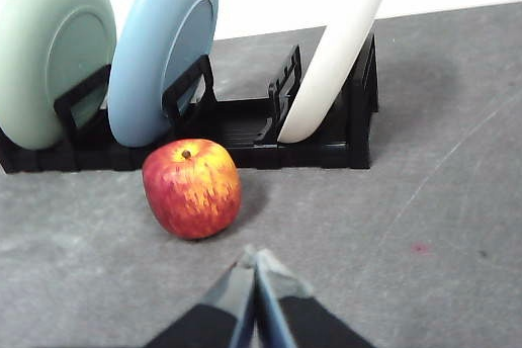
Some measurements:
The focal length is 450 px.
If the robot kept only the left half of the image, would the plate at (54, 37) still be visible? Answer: Yes.
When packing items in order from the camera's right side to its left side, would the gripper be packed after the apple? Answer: No.
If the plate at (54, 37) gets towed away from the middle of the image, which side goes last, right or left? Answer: Right.
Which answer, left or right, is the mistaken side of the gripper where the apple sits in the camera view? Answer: Right.
